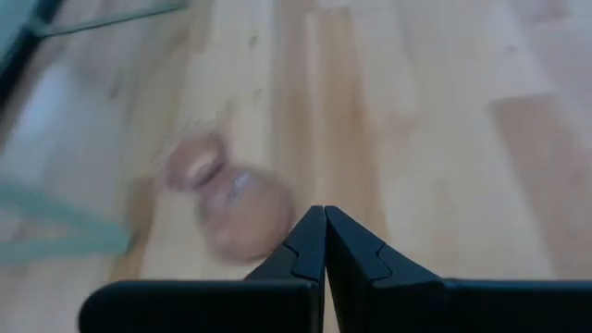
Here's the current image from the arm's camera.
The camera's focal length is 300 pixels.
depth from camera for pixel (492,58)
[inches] Approximately 9.7 inches
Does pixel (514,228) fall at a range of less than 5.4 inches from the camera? No
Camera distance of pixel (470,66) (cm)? Approximately 24.8 centimeters
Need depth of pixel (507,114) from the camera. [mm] Approximately 221 millimeters
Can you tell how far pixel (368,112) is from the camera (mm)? Approximately 246 millimeters
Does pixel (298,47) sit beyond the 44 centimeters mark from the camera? No
